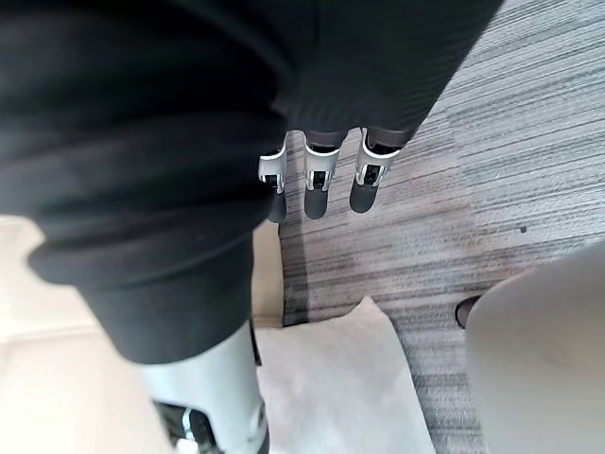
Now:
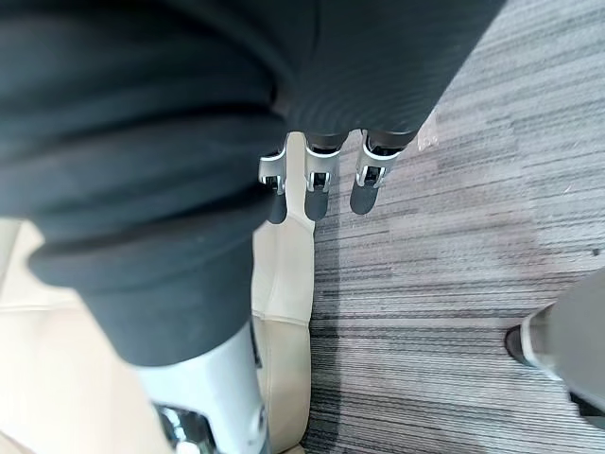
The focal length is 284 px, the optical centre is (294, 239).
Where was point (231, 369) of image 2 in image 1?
on the gripper
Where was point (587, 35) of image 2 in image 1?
[510, 31]
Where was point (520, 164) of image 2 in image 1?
[457, 154]
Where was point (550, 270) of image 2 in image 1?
[487, 248]
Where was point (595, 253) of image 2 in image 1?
[522, 230]
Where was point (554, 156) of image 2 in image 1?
[485, 146]
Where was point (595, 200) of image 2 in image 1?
[520, 184]
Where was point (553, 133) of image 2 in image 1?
[483, 125]
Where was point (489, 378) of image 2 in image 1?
[444, 348]
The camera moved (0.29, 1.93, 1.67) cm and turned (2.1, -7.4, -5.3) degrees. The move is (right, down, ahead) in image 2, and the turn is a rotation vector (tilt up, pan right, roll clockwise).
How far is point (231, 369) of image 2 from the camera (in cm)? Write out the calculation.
Match in image 1: it moves with the camera, so can't triangulate
Estimated depth ≈ 6.0 cm
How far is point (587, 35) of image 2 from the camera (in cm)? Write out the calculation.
Match in image 1: (510, 31)
Lens distortion: too large to triangulate
Estimated depth ≈ 47.1 cm
